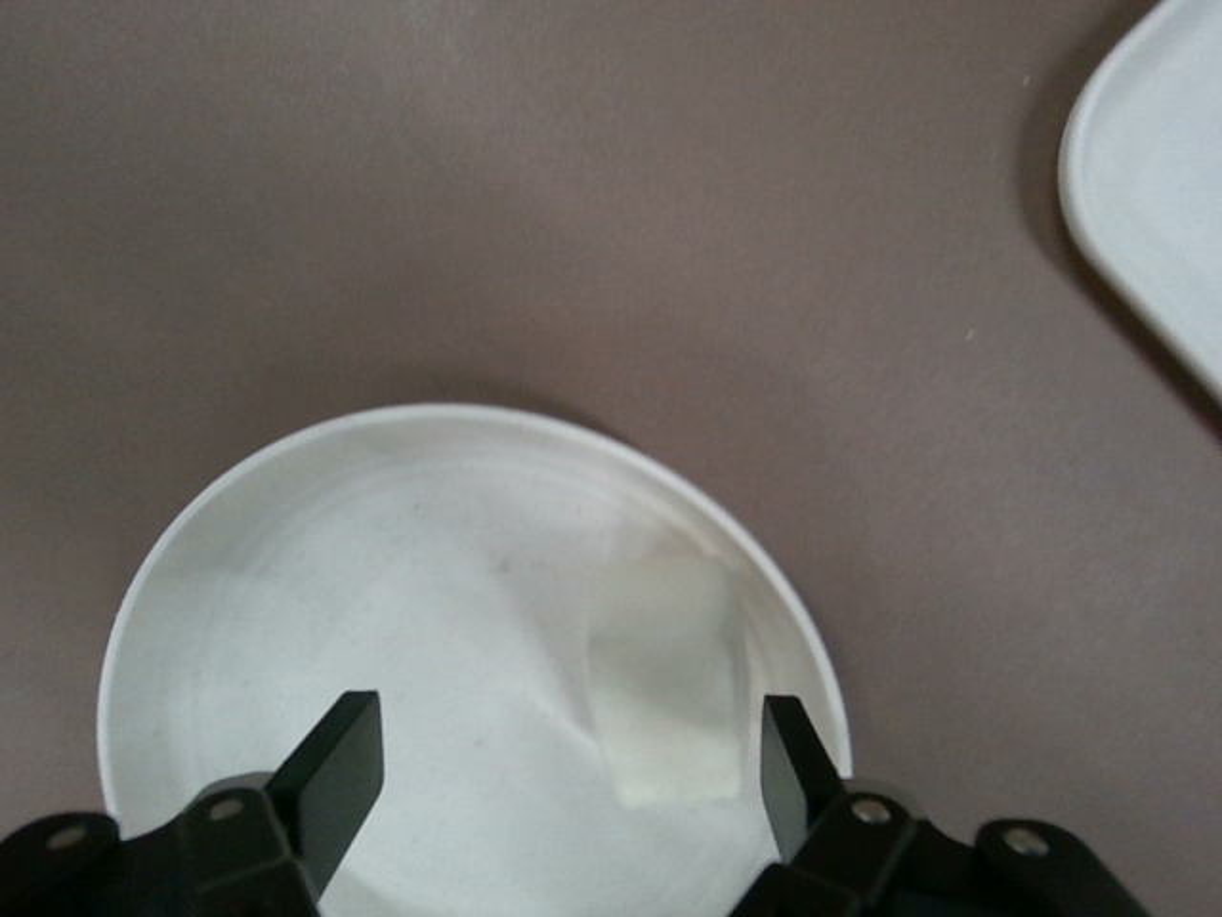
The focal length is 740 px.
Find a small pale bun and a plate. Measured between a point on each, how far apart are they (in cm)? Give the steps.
Small pale bun: pixel (663, 688), depth: about 19.6 cm
Plate: pixel (382, 574), depth: about 20.1 cm
Gap across the image: about 8.2 cm
Depth gap = 20.1 - 19.6 = 0.5 cm
Straight-line distance = sqrt(gap across the image^2 + depth gap^2) = sqrt(8.2^2 + 0.5^2) = 8.2 cm
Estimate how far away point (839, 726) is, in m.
0.178
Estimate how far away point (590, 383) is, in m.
0.193
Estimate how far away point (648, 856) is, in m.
0.209
